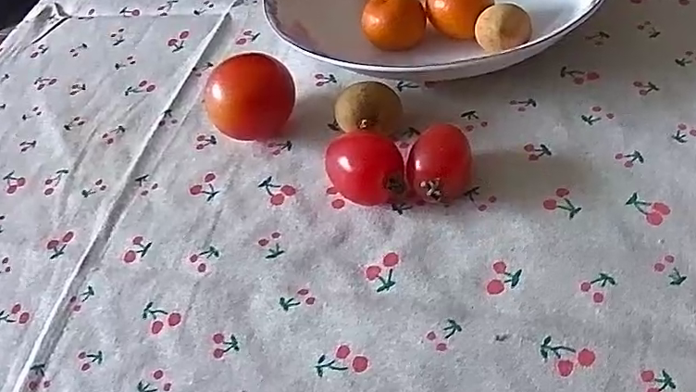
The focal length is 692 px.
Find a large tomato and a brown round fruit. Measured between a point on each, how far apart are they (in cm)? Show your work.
Large tomato: at (250, 95), depth ≈ 30.2 cm
Brown round fruit: at (367, 108), depth ≈ 29.6 cm
Difference across the image ≈ 5.3 cm
Depth difference = 30.2 - 29.6 = 0.6 cm
Straight-line distance = √(difference across the image² + depth difference²) = √(5.3² + 0.6²) = 5.3 cm
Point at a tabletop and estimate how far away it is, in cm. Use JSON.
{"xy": [676, 273], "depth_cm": 24.2}
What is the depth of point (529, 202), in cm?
27.5
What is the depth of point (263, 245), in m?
0.289
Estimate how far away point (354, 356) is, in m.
0.251
